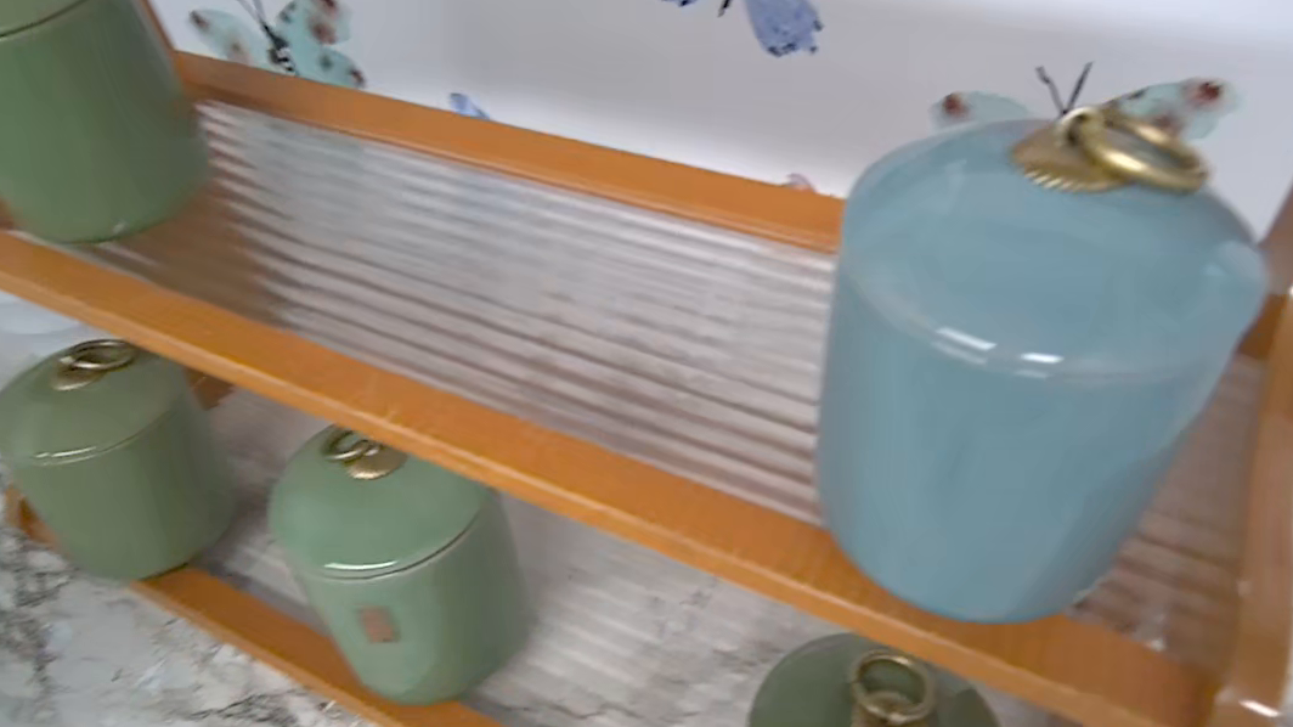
If this image were mirrored top-to-bottom, would the sage green canister at column 13, row 35 then be to the right or left of the blue jar at column 1051, row 283?
left
A person stands opposite the camera, facing it. Is 'reach left from the sage green canister at column 13, row 35' the right advice for getting the blue jar at column 1051, row 283?
yes
